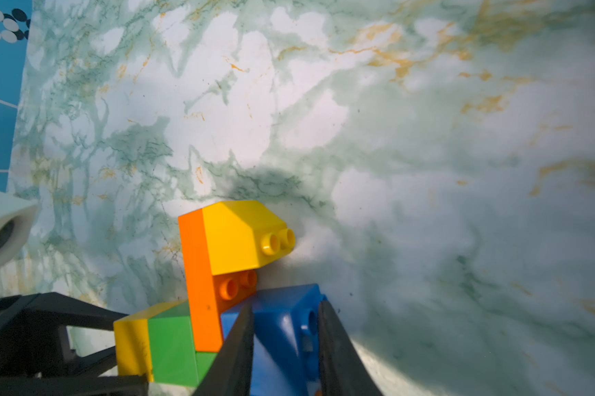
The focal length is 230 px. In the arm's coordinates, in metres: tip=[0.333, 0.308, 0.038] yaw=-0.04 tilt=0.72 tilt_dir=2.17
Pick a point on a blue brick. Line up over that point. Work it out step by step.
Blue brick: at (282, 323)
Going straight down, the gripper lands at: (280, 317)
Gap right in the image ≈ 0.005 m
Gap up in the image ≈ 0.002 m
Image right, in the arm's axes = (cos(yaw), sin(yaw)) = (cos(-0.04), sin(-0.04)) = (0.999, -0.040)
Image up, in the arm's axes = (-sin(yaw), cos(yaw)) = (0.040, 0.999)
Move = gap right × image right + gap up × image up = 0.005 × (0.999, -0.040) + 0.002 × (0.040, 0.999) = (0.005, 0.002) m
Goal = tip + move = (0.333, 0.308) + (0.005, 0.002) = (0.338, 0.310) m
Distance to move = √(0.005² + 0.002²) = 0.005 m
Lined up to begin with (within 0.02 m)? 0.005 < 0.02, so yes
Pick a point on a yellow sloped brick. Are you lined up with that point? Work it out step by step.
Yellow sloped brick: at (239, 234)
Going straight down, the gripper lands at: (280, 317)
Gap right in the image ≈ -0.016 m
Gap up in the image ≈ 0.031 m
Image right, in the arm's axes = (cos(yaw), sin(yaw)) = (cos(-0.04), sin(-0.04)) = (0.999, -0.040)
Image up, in the arm's axes = (-sin(yaw), cos(yaw)) = (0.040, 0.999)
Move = gap right × image right + gap up × image up = -0.016 × (0.999, -0.040) + 0.031 × (0.040, 0.999) = (-0.015, 0.032) m
Goal = tip + move = (0.333, 0.308) + (-0.015, 0.032) = (0.318, 0.340) m
Distance to move = √((-0.015)² + 0.032²) = 0.035 m
Lined up (within 0.02 m)? 0.035 ≥ 0.02, so no
